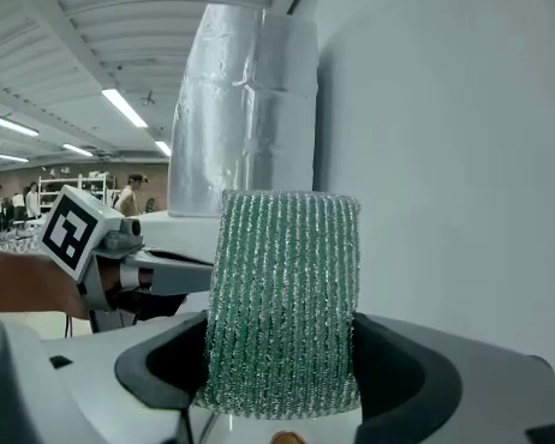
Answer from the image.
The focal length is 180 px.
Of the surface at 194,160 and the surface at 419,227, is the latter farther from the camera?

No

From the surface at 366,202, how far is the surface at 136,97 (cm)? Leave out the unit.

324.1

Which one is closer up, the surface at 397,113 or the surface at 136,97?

surface at 397,113

